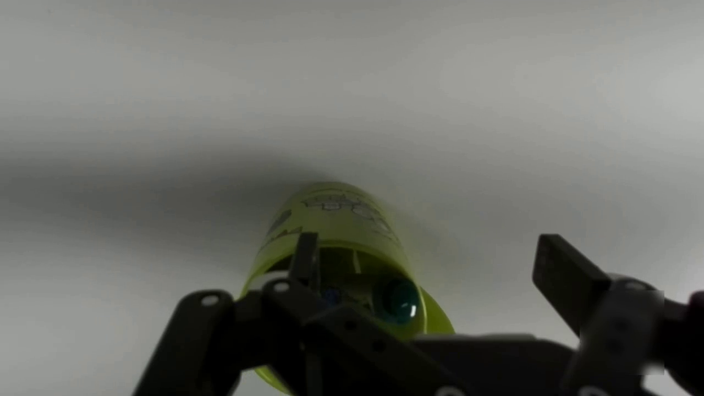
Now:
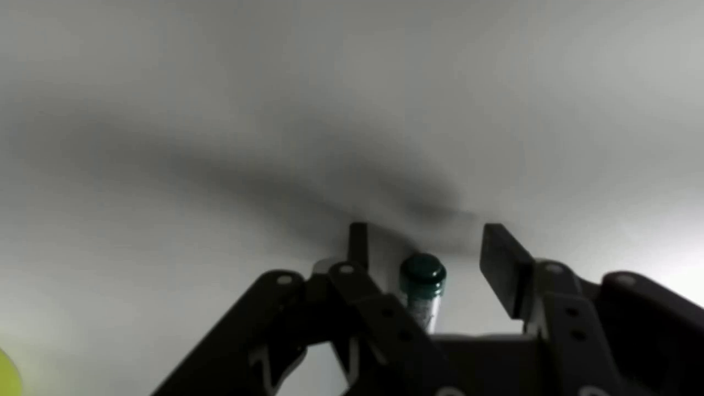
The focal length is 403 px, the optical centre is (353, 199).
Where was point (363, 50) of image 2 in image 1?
[638, 36]
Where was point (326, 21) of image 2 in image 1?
[620, 22]
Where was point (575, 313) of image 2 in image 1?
on the gripper
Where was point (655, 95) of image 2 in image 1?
out of view
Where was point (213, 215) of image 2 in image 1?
[537, 144]
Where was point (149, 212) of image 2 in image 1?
[502, 143]
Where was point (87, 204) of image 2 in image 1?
[470, 139]
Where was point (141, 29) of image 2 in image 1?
[527, 34]
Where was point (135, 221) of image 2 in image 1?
[493, 149]
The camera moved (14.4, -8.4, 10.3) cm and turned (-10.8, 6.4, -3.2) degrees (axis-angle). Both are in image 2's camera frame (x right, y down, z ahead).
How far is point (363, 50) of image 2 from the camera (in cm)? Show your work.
Match in image 1: (638, 36)
Lens distortion: small
Without the rotation = (638, 36) rotated by (10.8, -6.4, 3.2) degrees = (608, -28)
Disparity in x = 608 - 363 = 245 px
Pixels from centre = 608 - 353 = 255 px
Depth = (focal length × move right - pixels from centre × move ahead) / disparity = (403 × 14.4 - 255 × 10.3) / 245 = (5803.2 - 2626.5) / 245 = 3176.7 / 245 = 13.0 cm
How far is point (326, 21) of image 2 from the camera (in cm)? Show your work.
Match in image 1: (620, 22)
Lens distortion: small
Without the rotation = (620, 22) rotated by (10.8, -6.4, 3.2) degrees = (594, -46)
Disparity in x = 594 - 326 = 268 px
Pixels from centre = 594 - 353 = 241 px
Depth = (focal length × move right - pixels from centre × move ahead) / disparity = (403 × 14.4 - 241 × 10.3) / 268 = (5803.2 - 2482.3) / 268 = 3320.9 / 268 = 12.4 cm
